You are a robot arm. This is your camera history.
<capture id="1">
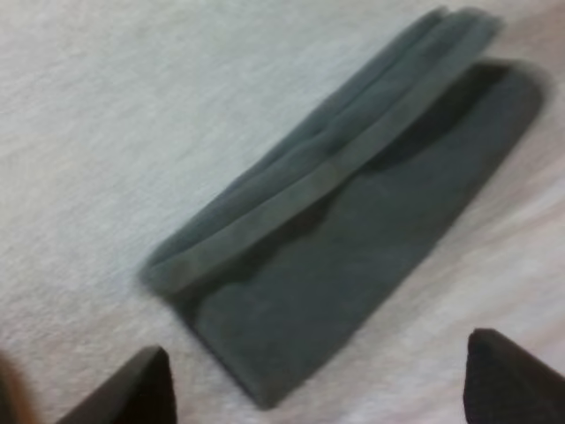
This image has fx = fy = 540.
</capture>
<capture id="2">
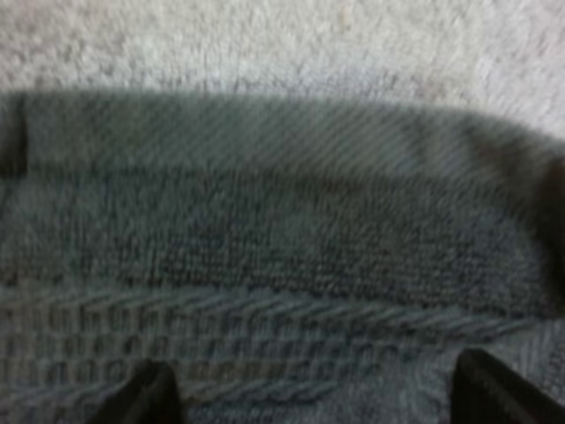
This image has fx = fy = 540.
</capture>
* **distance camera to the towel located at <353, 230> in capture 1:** 37.5 centimetres
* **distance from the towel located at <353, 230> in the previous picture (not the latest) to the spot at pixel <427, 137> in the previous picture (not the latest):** 9.3 centimetres
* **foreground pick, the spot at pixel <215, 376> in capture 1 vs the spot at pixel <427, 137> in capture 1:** the spot at pixel <215, 376> in capture 1
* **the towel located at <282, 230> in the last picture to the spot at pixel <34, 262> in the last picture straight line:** 5.3 centimetres
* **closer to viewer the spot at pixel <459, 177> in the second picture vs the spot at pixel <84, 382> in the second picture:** the spot at pixel <84, 382> in the second picture
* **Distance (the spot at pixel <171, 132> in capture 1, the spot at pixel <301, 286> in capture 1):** 14.2 centimetres
